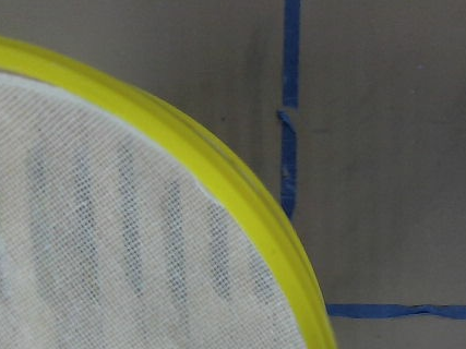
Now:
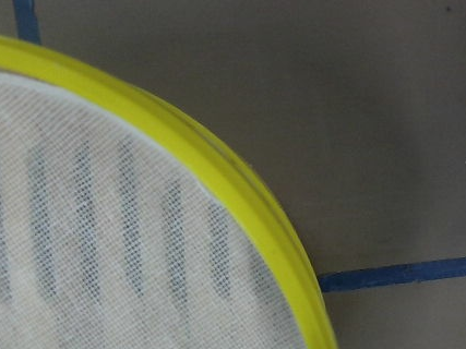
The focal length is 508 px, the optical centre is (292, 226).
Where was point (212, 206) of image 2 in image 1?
moved
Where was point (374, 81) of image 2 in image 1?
hidden
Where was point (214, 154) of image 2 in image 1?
moved
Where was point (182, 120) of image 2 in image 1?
moved
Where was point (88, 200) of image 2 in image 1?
moved
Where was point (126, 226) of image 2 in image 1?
moved
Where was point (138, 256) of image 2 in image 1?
moved
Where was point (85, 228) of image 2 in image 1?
moved
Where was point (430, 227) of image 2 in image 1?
hidden
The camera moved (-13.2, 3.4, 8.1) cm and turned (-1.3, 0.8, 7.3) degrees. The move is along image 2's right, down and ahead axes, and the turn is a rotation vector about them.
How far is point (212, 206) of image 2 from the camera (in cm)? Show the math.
Same point in image 1: it moved, so can't triangulate
Depth ≈ 15.5 cm
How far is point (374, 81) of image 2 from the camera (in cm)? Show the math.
Same point in image 1: hidden, so can't triangulate
Depth ≈ 24.5 cm
